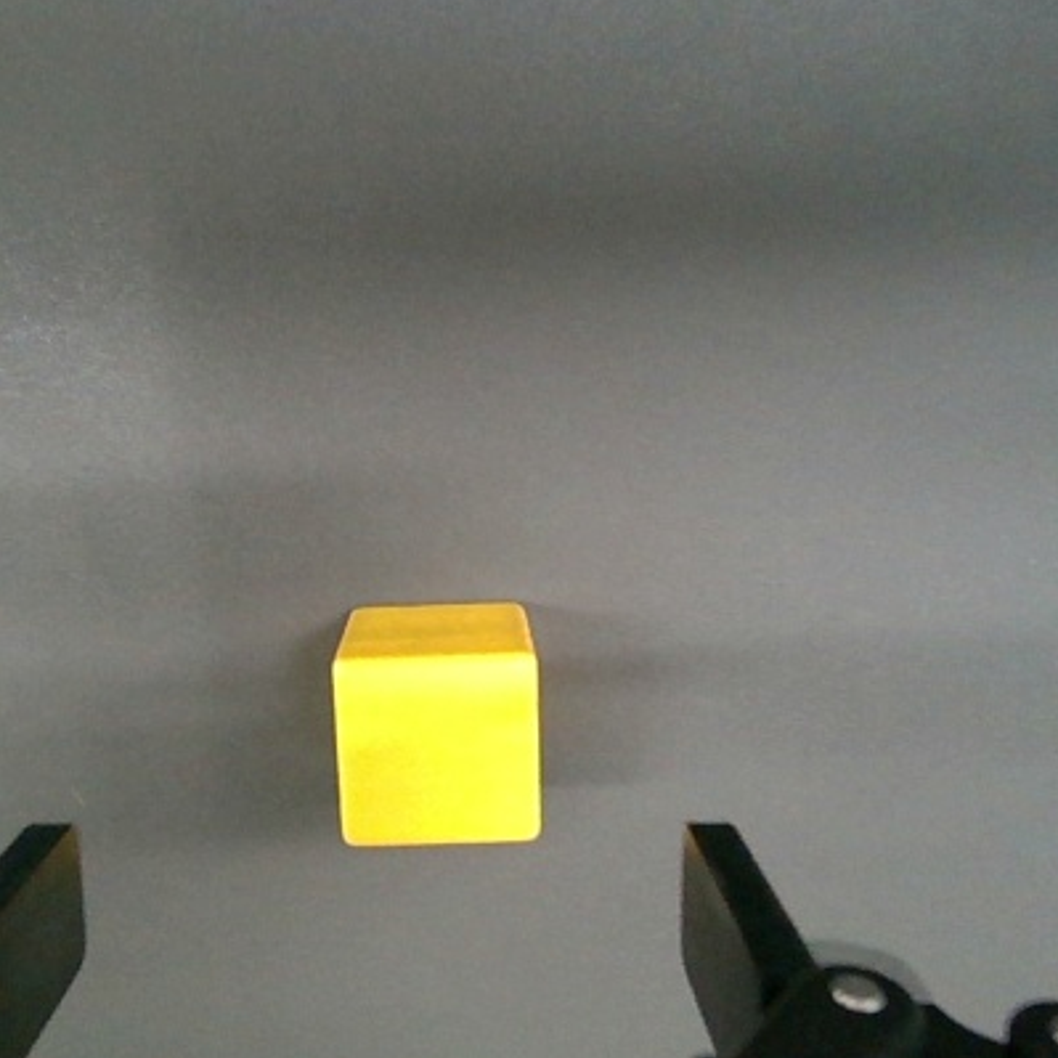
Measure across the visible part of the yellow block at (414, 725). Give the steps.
True size ≈ 4.8 cm
Edge pixels: (337, 728), (536, 721)
Size in the image = sqrt((536 - 337)^2 + (728 - 721)^2) = 199 px
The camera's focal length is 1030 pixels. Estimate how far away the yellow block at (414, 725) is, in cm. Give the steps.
Depth = focal length * true size / size in the image = 1030 * 4.8 / 199 = 24.8 cm
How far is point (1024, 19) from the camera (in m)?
0.271
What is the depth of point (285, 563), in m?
0.297
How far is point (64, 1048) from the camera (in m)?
0.323
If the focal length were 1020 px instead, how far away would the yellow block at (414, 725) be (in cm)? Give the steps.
Depth = focal length * true size / size in the image = 1020 * 4.8 / 199 = 24.6 cm
